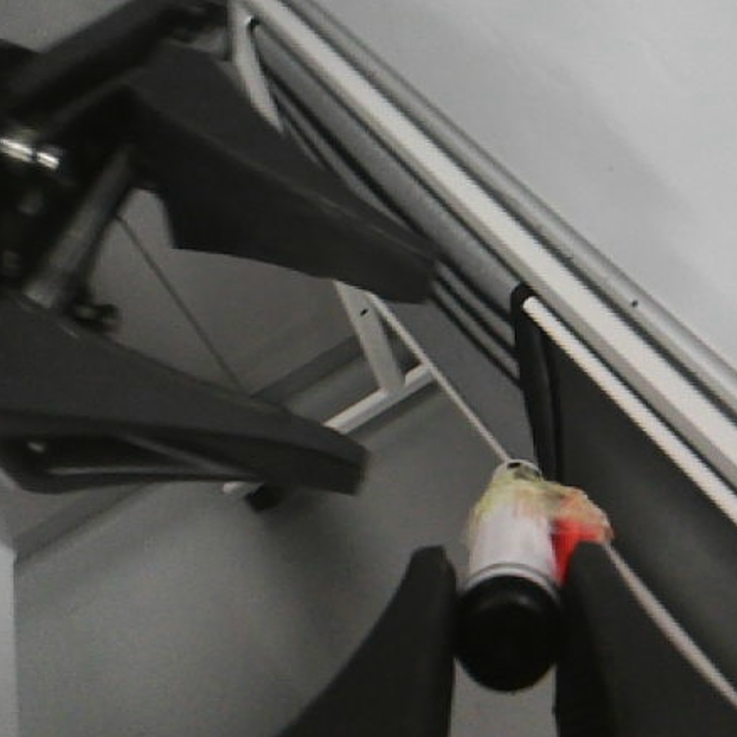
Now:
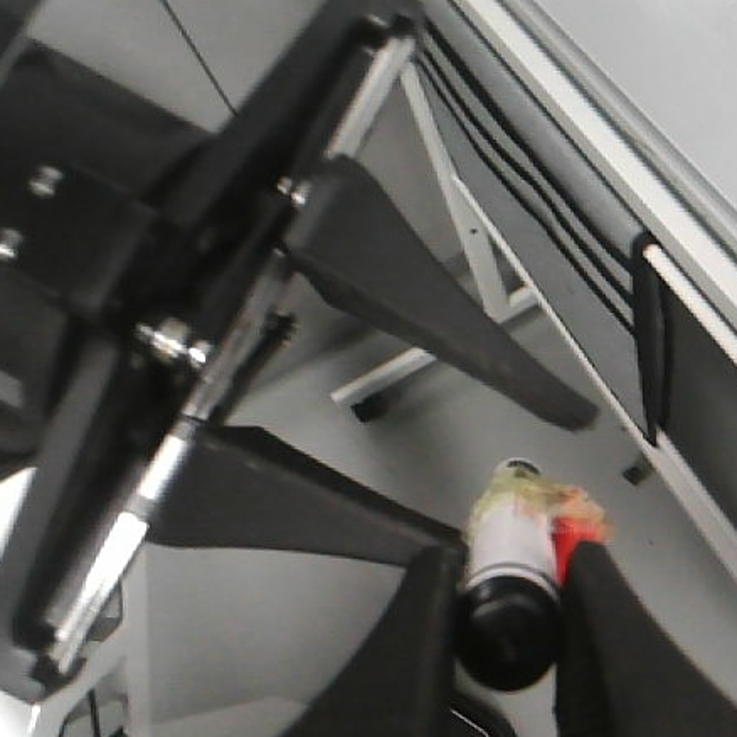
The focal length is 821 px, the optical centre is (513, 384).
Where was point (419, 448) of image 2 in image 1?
[320, 537]
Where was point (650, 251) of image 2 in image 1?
[528, 304]
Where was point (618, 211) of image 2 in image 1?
[495, 267]
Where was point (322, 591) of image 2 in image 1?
[220, 699]
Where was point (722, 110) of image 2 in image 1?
[573, 153]
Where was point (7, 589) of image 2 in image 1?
out of view
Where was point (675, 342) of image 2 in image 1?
[561, 393]
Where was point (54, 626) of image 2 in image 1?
out of view
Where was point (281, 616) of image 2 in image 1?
[176, 732]
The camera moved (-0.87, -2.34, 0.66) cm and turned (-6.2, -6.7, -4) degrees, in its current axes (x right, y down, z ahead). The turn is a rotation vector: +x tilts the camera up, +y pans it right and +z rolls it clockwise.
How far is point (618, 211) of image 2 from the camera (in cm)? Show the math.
In image 1: (495, 267)
Lens distortion: small
Without the rotation = (495, 267) rotated by (6.2, 6.7, 4) degrees = (604, 176)
Disparity in y = 176 - 211 = -35 px
Pixels from centre = 176 - 384 = -208 px
Depth = (focal length · move down - pixels from centre · move ahead) / disparity = (821 · (-2.34) - (-208) · 0.66) / (-35) = (-1921.14 - (-137.28)) / (-35) = -1783.86 / (-35) = 51.0 cm
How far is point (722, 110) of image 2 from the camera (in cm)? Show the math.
In image 1: (573, 153)
Lens distortion: small
Without the rotation = (573, 153) rotated by (6.2, 6.7, 4) degrees = (695, 57)
Disparity in y = 57 - 110 = -53 px
Pixels from centre = 57 - 384 = -327 px
Depth = (focal length · move down - pixels from centre · move ahead) / disparity = (821 · (-2.34) - (-327) · 0.66) / (-53) = (-1921.14 - (-215.82)) / (-53) = -1705.32 / (-53) = 32.2 cm
